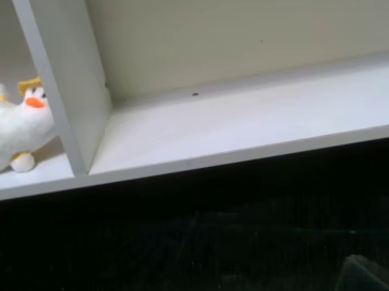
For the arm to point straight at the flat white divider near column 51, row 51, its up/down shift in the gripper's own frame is 1.1 centimeters up.
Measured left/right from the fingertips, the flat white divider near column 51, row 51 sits 10.2 centimeters to the left.
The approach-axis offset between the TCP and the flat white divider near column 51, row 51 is 21.1 centimeters.
